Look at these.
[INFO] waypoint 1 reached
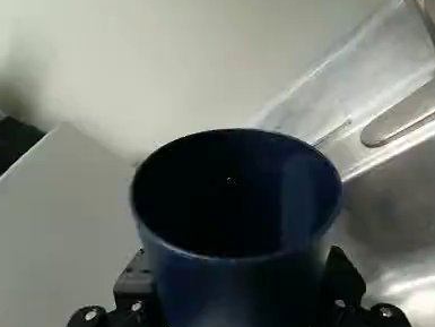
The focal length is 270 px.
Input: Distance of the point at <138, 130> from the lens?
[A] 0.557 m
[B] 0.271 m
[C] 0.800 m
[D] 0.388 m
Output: [A]
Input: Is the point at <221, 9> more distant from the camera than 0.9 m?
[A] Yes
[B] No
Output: [B]
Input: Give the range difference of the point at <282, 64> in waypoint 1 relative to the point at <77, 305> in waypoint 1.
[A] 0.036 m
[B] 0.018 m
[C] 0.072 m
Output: [C]
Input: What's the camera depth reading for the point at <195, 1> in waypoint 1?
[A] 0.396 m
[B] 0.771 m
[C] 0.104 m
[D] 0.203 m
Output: [A]
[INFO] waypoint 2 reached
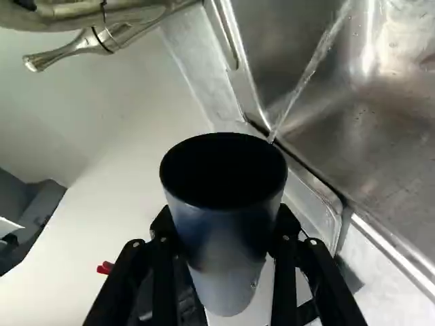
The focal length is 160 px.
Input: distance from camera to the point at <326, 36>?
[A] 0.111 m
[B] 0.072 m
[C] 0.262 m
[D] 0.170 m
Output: [C]
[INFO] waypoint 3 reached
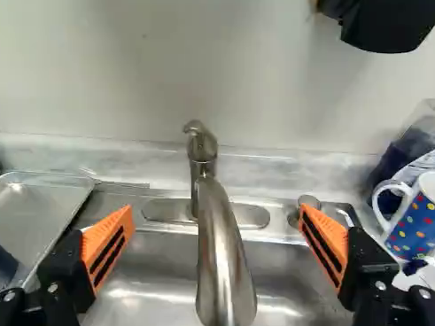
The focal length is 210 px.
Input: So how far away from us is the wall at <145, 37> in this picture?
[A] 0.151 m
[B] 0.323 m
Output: [B]
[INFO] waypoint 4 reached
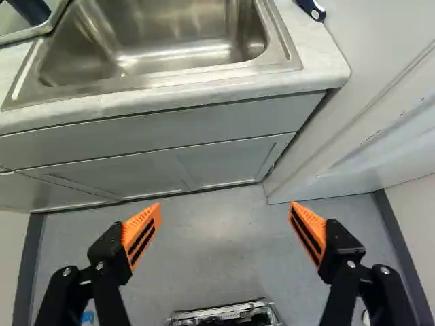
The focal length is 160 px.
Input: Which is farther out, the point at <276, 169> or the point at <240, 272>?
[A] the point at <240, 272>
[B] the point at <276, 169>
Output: [A]
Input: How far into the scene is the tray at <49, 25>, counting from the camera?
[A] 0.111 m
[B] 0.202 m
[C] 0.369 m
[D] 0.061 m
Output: [C]
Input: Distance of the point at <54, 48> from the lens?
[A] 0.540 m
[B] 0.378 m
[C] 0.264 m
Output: [B]
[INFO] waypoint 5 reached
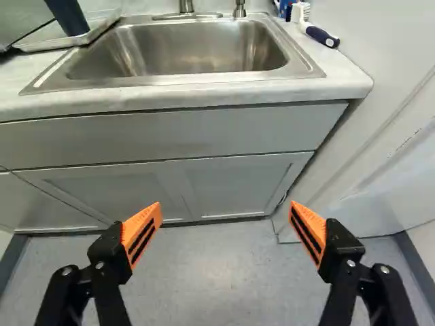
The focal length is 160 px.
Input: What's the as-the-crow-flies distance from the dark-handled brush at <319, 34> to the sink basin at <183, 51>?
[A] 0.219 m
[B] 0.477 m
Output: [B]
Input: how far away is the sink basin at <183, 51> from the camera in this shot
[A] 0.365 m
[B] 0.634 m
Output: [B]
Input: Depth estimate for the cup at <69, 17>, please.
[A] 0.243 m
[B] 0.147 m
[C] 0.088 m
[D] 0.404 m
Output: [D]
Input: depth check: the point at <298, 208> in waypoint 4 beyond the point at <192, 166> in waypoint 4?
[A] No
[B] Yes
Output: [A]
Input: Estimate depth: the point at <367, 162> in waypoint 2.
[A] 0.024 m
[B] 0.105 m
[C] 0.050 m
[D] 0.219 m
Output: [D]
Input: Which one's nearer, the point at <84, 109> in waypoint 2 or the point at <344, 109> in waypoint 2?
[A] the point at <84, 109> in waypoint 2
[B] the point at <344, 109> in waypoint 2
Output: [B]
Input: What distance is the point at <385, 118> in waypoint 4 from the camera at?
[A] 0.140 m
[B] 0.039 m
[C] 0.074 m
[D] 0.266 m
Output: [D]
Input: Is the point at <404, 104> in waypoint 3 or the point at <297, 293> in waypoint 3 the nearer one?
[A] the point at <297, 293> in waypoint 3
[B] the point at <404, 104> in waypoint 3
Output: [B]
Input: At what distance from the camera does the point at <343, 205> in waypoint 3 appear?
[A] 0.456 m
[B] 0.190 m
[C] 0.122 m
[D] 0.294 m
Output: [A]
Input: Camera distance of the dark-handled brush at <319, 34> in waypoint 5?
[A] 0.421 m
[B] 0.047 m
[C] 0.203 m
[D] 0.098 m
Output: [A]
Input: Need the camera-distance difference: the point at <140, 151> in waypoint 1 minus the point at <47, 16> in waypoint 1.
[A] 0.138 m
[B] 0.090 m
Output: [A]
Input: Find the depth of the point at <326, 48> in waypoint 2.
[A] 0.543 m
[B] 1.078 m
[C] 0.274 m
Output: [C]
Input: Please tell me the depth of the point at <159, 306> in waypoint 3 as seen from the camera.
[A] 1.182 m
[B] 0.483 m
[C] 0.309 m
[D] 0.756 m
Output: [B]
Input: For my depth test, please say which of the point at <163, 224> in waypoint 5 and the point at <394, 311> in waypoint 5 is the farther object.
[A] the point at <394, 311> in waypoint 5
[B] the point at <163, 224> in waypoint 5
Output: [B]
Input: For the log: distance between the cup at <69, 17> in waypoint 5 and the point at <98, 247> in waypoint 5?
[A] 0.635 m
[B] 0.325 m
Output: [A]
